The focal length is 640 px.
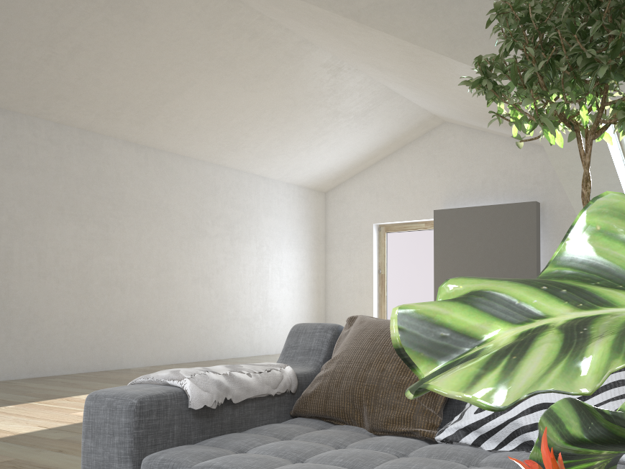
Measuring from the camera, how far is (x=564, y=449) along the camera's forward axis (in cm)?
23

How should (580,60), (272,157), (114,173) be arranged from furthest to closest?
1. (272,157)
2. (114,173)
3. (580,60)

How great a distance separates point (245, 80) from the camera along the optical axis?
7.68 metres

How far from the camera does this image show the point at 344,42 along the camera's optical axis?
21.8ft

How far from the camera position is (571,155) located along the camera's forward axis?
21.3 ft

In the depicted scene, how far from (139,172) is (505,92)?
21.1 feet

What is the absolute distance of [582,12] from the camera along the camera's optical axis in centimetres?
202

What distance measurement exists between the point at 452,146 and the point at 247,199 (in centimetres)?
332

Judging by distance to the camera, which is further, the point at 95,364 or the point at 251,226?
the point at 251,226

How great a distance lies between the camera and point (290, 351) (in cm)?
221

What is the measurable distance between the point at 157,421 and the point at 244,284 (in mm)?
8109

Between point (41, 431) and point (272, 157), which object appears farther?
point (272, 157)

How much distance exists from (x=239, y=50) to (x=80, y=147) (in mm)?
2157

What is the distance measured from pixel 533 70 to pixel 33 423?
373 centimetres

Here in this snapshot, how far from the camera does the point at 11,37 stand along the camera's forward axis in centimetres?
610

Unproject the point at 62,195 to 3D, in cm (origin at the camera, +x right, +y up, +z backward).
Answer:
(-274, 42, -740)

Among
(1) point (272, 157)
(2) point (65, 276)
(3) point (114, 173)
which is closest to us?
(2) point (65, 276)

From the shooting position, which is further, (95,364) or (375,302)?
(375,302)

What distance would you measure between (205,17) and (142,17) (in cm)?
59

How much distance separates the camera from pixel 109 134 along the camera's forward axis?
7.93m

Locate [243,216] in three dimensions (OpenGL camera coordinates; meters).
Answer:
(-1.02, 0.26, -9.72)

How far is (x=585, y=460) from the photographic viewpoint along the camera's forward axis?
0.23 meters

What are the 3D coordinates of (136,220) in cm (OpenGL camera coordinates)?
(-216, 16, -816)
